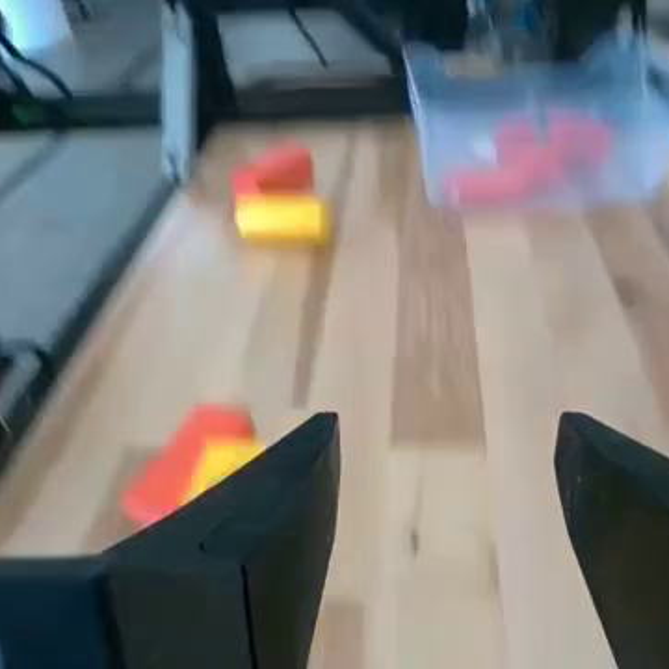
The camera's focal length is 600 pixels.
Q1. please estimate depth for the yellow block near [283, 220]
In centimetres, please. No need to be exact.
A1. Approx. 41 centimetres

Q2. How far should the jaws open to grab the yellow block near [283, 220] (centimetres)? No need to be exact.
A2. Approx. 3 centimetres

